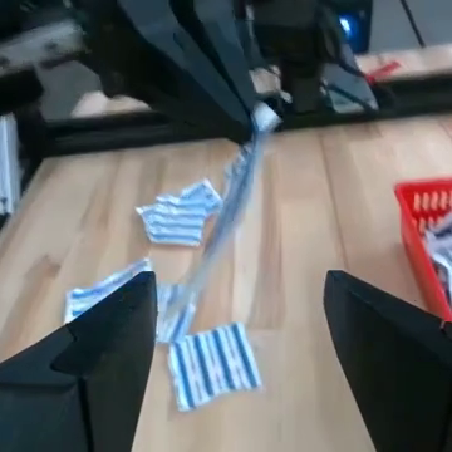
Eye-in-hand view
Left of the end effector or right of it, where's the blue-striped packet located at (x=211, y=357)?
left
The blue-striped packet located at (x=211, y=357): still ahead of the fingertips after they advance 30 cm in the direction they face?
no
Along the hand's up/down axis, how far is the blue-striped packet located at (x=211, y=357) from the gripper's pointing line?
down: 15.0 cm
